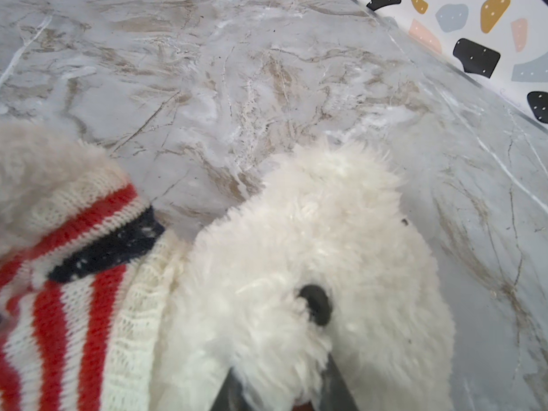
Which is the far one, the sleeve located at (85,224) or the surface at (292,383)? The sleeve located at (85,224)
Report the depth value at the black nose located at (315,301). Measure in inches. 3.4 inches
From the camera's point of view, which is nearer: the surface at (114,386) or the surface at (436,14)? The surface at (114,386)
Of the surface at (496,362) and the surface at (157,25), which one is farther from the camera? The surface at (157,25)
Depth of the surface at (258,201) from the viewer? Measure in inches. 4.6 inches
Depth to the surface at (462,109), please. Measure in inches. 12.7 inches
How far is the sleeve located at (85,224) away from the black nose located at (315,301)? Measure in inches. 3.4 inches
If you stretched a string from the surface at (462,109) straight to the surface at (157,25), how long would it be? Measure in inches. 14.0 inches
